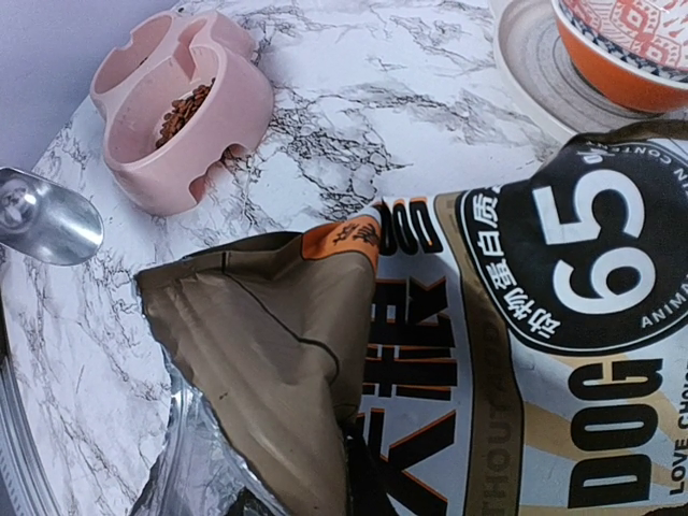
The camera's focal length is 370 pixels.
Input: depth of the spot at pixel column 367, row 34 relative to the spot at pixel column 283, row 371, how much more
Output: 0.204m
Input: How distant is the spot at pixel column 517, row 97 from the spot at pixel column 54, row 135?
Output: 0.633m
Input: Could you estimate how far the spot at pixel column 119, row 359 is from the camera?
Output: 0.251m
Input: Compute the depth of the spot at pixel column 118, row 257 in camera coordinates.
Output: 0.289m
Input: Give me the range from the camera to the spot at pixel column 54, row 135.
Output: 0.459m
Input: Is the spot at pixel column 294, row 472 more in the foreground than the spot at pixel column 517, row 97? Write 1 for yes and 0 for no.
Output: 1
